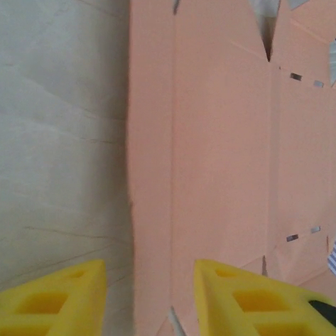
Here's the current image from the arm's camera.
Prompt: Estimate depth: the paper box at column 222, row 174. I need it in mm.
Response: 172 millimeters.

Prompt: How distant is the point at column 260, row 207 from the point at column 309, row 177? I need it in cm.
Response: 11.4 centimeters.

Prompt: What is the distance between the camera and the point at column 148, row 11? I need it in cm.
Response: 11.8 centimeters.

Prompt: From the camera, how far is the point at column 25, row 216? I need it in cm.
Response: 8.2 centimeters.

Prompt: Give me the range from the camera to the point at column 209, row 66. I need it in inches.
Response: 6.2 inches.

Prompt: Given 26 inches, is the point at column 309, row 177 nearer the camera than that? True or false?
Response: True.

